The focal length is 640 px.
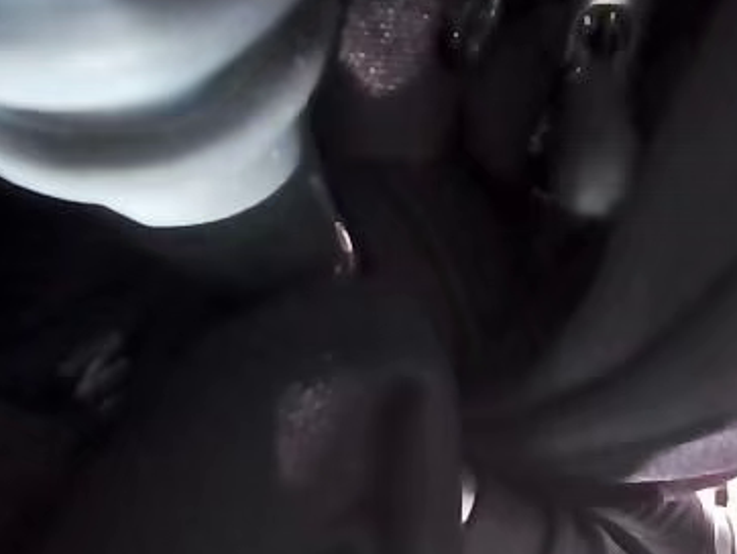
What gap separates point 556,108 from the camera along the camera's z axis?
0.119 metres

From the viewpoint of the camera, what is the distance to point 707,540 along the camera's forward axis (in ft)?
0.578

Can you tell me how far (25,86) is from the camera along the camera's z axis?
0.067m

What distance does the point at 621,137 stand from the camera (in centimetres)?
11.6

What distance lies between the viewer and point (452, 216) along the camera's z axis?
0.137m

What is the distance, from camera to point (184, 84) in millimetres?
69

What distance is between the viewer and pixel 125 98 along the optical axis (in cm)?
6.9

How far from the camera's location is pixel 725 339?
0.372 ft

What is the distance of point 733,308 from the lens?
0.111m
